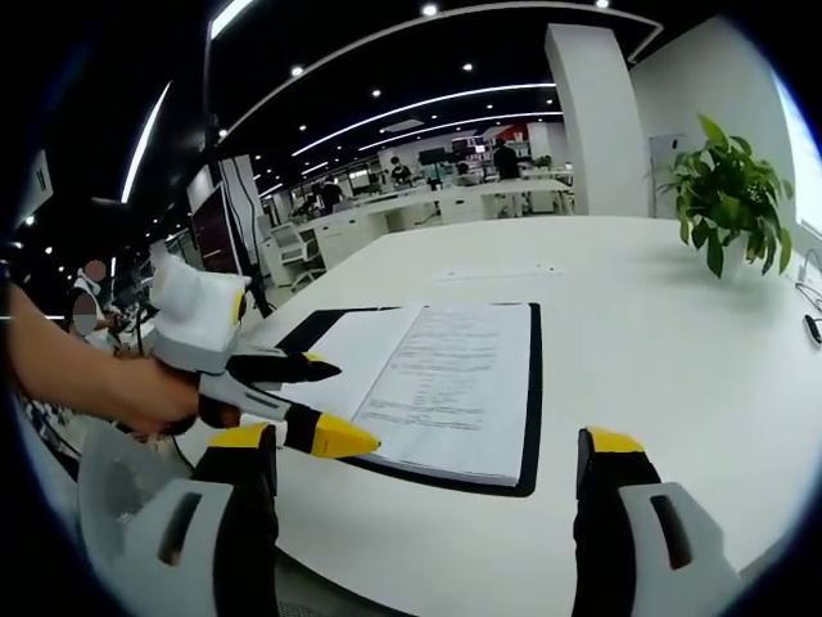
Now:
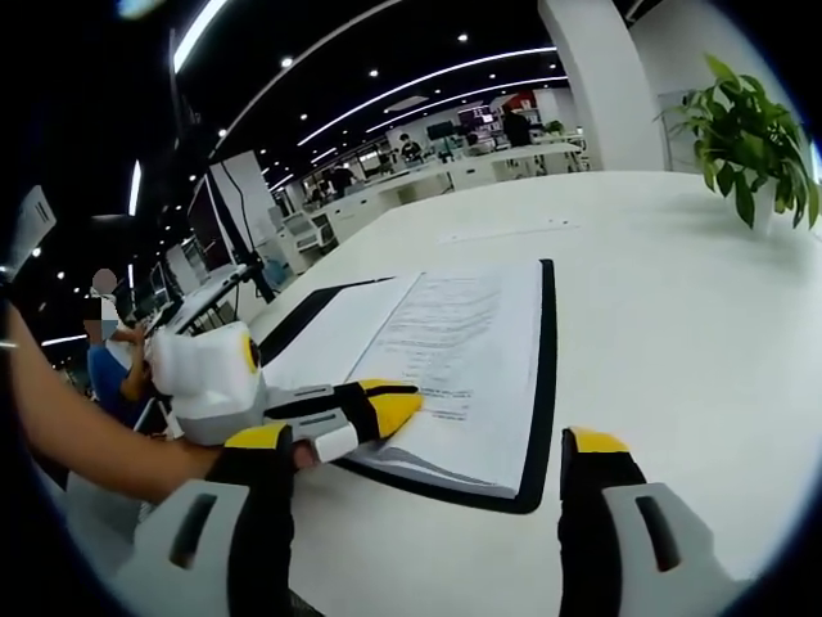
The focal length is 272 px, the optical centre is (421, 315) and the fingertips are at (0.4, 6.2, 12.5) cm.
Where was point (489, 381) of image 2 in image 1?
[490, 400]
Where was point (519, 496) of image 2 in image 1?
[519, 485]
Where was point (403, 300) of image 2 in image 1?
[410, 330]
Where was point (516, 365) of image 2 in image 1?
[511, 388]
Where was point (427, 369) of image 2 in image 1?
[437, 389]
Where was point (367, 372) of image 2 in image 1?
[385, 390]
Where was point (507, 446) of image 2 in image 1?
[506, 448]
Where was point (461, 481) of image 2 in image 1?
[470, 473]
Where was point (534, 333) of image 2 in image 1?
[526, 364]
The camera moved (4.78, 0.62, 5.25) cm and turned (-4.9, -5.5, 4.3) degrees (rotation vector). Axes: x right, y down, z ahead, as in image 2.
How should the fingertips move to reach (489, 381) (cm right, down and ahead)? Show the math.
In image 1: (490, 400)
Lens distortion: too large to triangulate
Estimated depth ~ 20.4 cm
Right of the camera ~ 5.4 cm
Down from the camera ~ 5.2 cm
From the fingertips = (right, down, depth) - fingertips = (5.4, 5.2, 20.4) - (0.4, 6.2, 12.5) = (5.0, -1.0, 7.9) cm
Between the fingers? no
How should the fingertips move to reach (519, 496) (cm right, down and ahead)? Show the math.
In image 1: (519, 485)
Lens distortion: noticeable, but triangulation still works here
Corrected for the turn = (519, 485) rotated by (4.9, 5.5, -4.3) degrees = (556, 452)
Disparity in y = 452 - 496 = -44 px
Pixels from centre = 452 - 315 = 137 px
Depth = (focal length * move down - pixels from centre * move ahead) / disparity = (272 * 0.62 - 137 * 5.25) / (-44) = (168.64 - 719.25) / (-44) = -550.61 / (-44) = 12.5 cm
Right of the camera ~ 5.7 cm
Down from the camera ~ 10.6 cm
From the fingertips = (right, down, depth) - fingertips = (5.7, 10.6, 12.5) - (0.4, 6.2, 12.5) = (5.3, 4.4, 0.0) cm
Between the fingers? no
